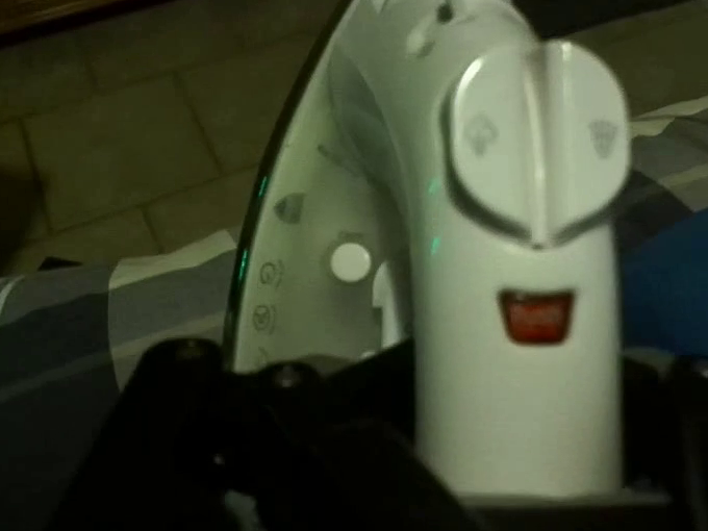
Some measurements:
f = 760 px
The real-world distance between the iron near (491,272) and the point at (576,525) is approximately 4 cm.
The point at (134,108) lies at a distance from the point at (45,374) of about 120 cm.
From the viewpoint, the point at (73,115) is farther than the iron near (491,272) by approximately 131 cm.
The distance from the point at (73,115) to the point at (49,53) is 21 cm.
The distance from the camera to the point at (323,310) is 20 cm.
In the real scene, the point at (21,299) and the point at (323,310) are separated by 28 cm, point to point.
